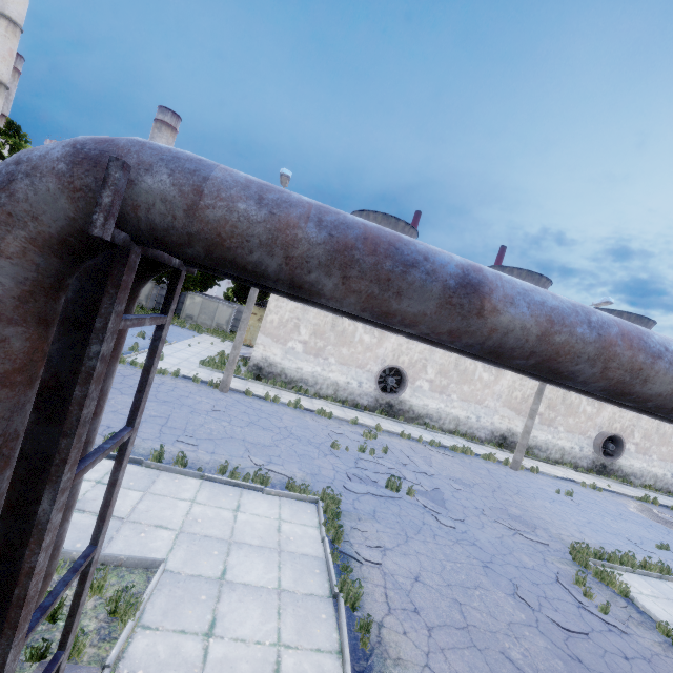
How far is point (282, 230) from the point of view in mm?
1825

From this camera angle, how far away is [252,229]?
180 cm

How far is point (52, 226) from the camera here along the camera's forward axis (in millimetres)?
1696

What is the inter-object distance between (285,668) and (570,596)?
795 centimetres

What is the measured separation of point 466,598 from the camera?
722 centimetres

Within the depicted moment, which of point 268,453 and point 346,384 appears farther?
point 346,384

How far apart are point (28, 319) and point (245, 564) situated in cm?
619

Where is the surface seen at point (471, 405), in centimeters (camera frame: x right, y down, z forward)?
(948, 483, 2361)

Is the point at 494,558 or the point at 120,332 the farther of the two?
the point at 494,558

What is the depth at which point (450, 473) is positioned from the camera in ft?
48.9

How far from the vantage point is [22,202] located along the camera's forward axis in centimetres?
162

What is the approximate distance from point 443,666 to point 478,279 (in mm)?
6675

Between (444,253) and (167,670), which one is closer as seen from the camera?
(444,253)

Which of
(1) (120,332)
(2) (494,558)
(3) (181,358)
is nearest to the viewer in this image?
(1) (120,332)

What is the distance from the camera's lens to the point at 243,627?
5.04 metres

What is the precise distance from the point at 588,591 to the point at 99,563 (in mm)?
11183

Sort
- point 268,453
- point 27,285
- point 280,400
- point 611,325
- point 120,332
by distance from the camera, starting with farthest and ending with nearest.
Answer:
point 280,400, point 268,453, point 120,332, point 611,325, point 27,285

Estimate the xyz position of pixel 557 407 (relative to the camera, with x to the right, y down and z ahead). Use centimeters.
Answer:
(1629, 522, 2477)

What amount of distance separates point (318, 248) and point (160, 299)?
148 feet

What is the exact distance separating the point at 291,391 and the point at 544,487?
14765mm

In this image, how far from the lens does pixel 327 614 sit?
572 centimetres

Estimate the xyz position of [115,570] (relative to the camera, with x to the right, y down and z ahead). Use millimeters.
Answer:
(-3479, 3678, 5289)

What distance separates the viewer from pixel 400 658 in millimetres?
5336
